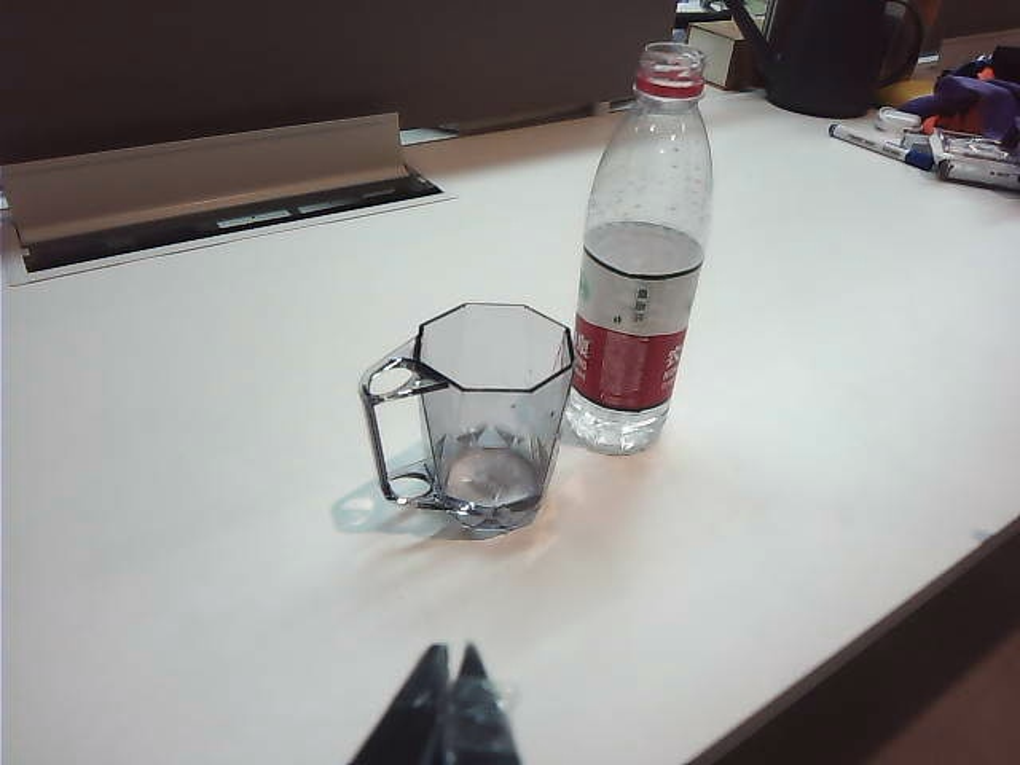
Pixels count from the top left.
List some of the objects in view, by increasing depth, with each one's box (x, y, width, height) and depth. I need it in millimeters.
plastic water bottle: [566, 43, 146, 411], 357 mm
clear glass mug: [360, 303, 214, 228], 388 mm
marker pen: [829, 123, 105, 48], 869 mm
purple cloth: [899, 75, 121, 73], 871 mm
black kettle: [727, 0, 196, 118], 990 mm
cardboard box: [688, 21, 74, 68], 1086 mm

